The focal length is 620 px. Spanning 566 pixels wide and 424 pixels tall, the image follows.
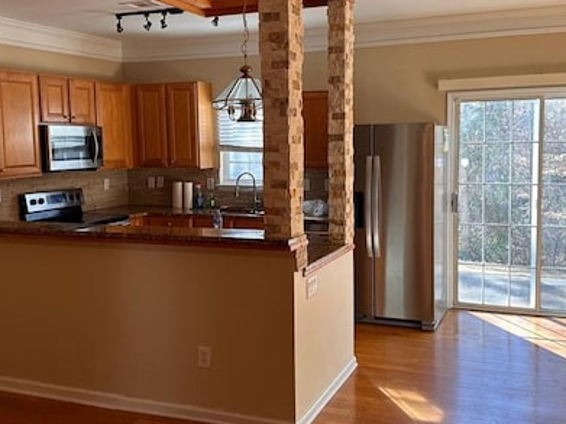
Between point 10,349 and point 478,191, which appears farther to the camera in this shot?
point 478,191

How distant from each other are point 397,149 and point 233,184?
2.00 metres

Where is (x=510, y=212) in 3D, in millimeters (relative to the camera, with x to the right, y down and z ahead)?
(1985, -3, 5417)

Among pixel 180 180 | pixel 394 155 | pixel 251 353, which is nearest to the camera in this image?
pixel 251 353

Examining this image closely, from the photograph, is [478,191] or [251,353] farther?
[478,191]

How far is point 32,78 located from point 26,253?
188 centimetres

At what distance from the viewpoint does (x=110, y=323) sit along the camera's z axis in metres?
3.61

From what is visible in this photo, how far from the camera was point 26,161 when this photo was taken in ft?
16.2

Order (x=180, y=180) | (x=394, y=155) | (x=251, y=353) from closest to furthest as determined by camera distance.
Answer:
1. (x=251, y=353)
2. (x=394, y=155)
3. (x=180, y=180)

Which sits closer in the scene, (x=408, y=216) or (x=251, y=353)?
(x=251, y=353)

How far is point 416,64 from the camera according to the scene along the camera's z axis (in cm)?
543

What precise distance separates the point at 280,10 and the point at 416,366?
8.32ft

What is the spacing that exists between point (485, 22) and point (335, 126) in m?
2.16

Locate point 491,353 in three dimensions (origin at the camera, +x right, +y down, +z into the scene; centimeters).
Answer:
(148, 100, 444)

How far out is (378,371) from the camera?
4.16m

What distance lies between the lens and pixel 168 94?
6.08 m

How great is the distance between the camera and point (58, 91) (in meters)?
5.27

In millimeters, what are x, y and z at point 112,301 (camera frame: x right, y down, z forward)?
(-986, 516, 3584)

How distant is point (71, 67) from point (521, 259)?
451 cm

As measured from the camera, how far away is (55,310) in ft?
12.2

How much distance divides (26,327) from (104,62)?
11.1 feet

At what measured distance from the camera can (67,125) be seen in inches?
210

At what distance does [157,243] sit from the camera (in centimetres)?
341
